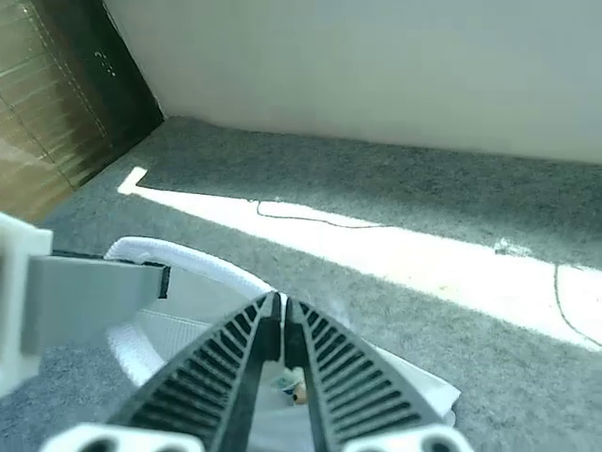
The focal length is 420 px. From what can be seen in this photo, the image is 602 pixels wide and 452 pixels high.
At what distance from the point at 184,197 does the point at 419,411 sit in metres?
0.507

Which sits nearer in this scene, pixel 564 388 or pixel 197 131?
pixel 564 388

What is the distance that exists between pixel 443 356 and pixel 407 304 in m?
0.052

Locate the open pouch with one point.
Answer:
(183, 315)

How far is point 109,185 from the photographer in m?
0.622

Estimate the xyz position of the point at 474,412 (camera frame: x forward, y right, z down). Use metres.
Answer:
(0.274, 0.104, 0.120)

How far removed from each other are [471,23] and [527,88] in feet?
0.263

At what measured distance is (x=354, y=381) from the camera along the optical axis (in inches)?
3.62

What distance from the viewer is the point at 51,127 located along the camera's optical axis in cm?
64.5

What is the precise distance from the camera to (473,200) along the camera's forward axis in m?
0.413

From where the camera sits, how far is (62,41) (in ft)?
2.080

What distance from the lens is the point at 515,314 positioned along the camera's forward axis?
31.6 cm

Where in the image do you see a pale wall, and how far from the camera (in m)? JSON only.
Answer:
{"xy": [376, 66], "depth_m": 0.468}

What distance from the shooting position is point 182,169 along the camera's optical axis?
60.3 centimetres

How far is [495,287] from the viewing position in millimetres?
337

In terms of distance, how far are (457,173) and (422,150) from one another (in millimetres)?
61

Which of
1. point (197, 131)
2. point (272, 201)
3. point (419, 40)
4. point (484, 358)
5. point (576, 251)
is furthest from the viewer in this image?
point (197, 131)

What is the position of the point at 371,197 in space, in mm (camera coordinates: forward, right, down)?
(455, 63, -31)

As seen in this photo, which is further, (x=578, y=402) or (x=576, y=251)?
(x=576, y=251)
